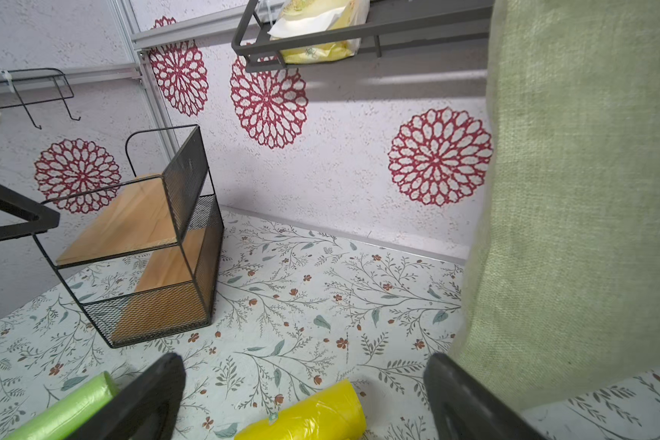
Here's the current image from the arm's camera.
<question>Teleop check — nudging the hand 200 mm forward, would it still be short of the green roll @ (47, 428)? Answer in JSON.</question>
<answer>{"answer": false}</answer>
<question>What's the planar correction from the current tool axis to the green roll @ (47, 428)? Report lengths in millimetres. Answer in JSON. Use signs: + is right and down.</question>
<answer>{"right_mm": -294, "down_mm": 237}</answer>
<question>Depth to the outermost yellow roll @ (326, 419), please. Report lengths in millimetres. Answer in JSON.</question>
<answer>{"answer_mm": 263}</answer>
<question>What planar move lines the claw up with the outermost yellow roll @ (326, 419), no forward motion? Report lengths in millimetres. Answer in JSON. Count right and down as positive.</question>
<answer>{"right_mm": 21, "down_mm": 198}</answer>
